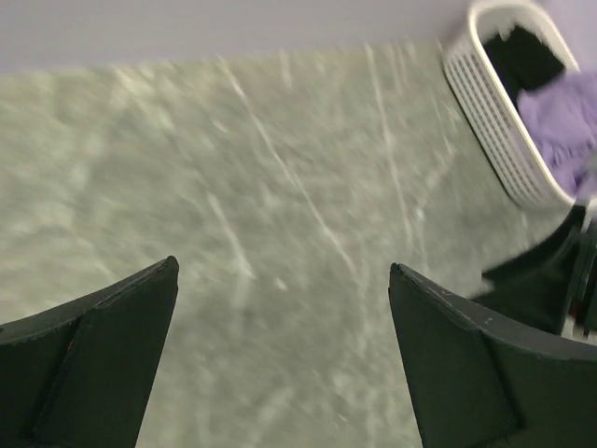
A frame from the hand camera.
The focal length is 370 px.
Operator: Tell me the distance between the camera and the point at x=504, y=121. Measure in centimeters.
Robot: 54.0 centimetres.
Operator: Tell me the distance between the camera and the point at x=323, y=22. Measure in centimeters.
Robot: 47.4 centimetres.
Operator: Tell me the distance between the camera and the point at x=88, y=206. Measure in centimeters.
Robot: 35.1 centimetres.
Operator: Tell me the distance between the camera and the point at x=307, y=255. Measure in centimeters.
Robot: 43.0 centimetres.
